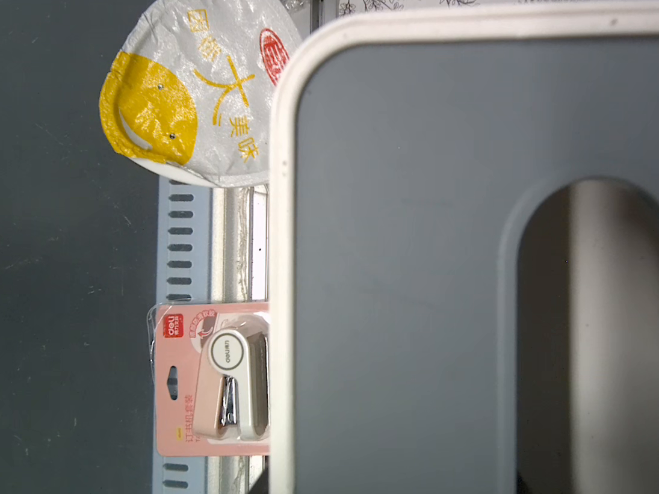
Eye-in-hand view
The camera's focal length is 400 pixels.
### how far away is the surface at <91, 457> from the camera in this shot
0.310 metres

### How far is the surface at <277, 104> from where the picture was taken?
0.079 metres

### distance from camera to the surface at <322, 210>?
0.078 metres

